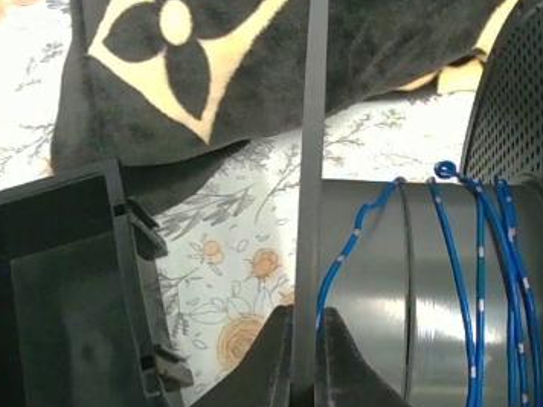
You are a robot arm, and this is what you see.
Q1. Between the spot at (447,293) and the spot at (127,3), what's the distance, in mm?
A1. 279 millimetres

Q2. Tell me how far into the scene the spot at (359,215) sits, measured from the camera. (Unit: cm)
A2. 16.4 centimetres

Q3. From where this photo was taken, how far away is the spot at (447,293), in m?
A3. 0.154 metres

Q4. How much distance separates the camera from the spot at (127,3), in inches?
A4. 14.5 inches

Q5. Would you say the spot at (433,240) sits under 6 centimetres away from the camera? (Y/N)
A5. N

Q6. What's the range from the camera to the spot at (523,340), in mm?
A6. 146 millimetres

